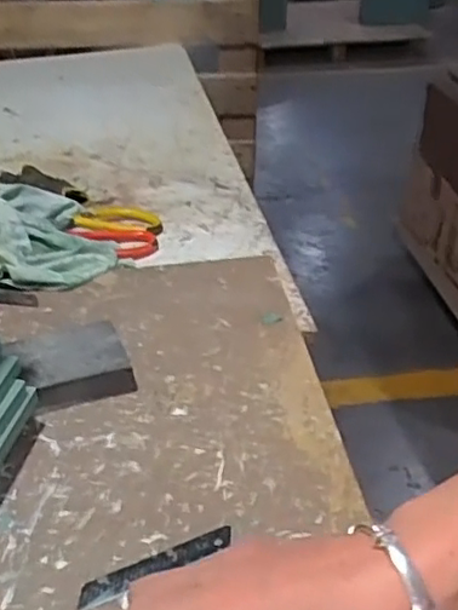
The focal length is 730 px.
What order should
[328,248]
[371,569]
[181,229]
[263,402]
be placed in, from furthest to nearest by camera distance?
[328,248] → [181,229] → [263,402] → [371,569]

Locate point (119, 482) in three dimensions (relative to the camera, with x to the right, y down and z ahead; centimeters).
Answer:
(-7.3, 11.9, 47.4)

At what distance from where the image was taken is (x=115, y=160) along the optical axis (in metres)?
1.028

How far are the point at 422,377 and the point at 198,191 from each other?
51.21 inches

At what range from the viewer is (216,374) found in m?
0.574

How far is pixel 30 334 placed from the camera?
62.8cm

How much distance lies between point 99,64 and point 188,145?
46.8cm

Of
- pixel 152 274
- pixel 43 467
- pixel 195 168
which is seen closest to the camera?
pixel 43 467

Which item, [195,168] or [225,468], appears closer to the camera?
[225,468]

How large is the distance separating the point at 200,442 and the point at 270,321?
0.166 m

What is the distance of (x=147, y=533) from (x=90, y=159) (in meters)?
0.721

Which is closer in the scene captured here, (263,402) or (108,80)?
(263,402)

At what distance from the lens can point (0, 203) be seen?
765 mm

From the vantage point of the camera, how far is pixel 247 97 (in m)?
1.614

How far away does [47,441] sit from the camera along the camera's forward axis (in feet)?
1.678

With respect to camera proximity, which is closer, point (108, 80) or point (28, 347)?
point (28, 347)

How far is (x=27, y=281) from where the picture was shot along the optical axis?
0.682m

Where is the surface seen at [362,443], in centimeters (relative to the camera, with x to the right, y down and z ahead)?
(36.4, 37.8, 197.1)

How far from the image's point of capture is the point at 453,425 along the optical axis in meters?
1.989

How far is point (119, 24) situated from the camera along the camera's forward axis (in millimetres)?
1499

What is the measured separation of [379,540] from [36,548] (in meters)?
0.229

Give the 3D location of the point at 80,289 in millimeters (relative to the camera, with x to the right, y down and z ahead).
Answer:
(-140, -14, 683)

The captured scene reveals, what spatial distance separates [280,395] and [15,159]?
2.100 feet
